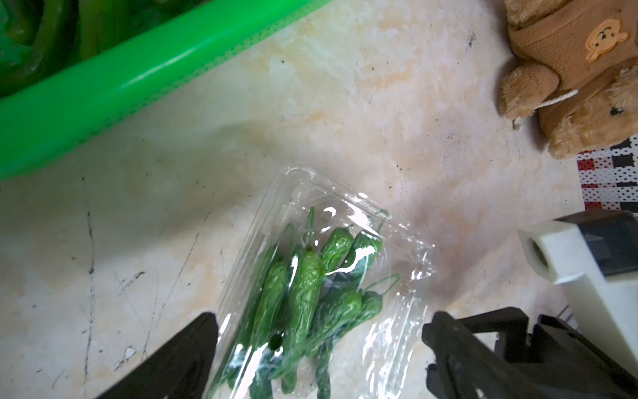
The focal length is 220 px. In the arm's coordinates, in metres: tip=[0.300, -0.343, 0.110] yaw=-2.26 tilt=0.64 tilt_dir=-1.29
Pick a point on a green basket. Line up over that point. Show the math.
Green basket: pixel (60, 111)
Spot straight below the gripper: (296, 292)
Gap right in the image ≈ -0.083 m
Gap up in the image ≈ 0.073 m
Image right, in the arm's axes = (cos(yaw), sin(yaw)) = (cos(-2.26), sin(-2.26)) = (-0.636, -0.772)
Image up, in the arm's axes = (-sin(yaw), cos(yaw)) = (0.772, -0.636)
Move = gap right × image right + gap up × image up = -0.083 × (-0.636, -0.772) + 0.073 × (0.772, -0.636) = (0.109, 0.018) m
Target = tip + move = (0.300, -0.343) + (0.109, 0.018) = (0.409, -0.325) m
Length of the move = √(0.109² + 0.018²) = 0.110 m
Lined up to begin with (within 0.02 m)? 0.110 ≥ 0.02, so no
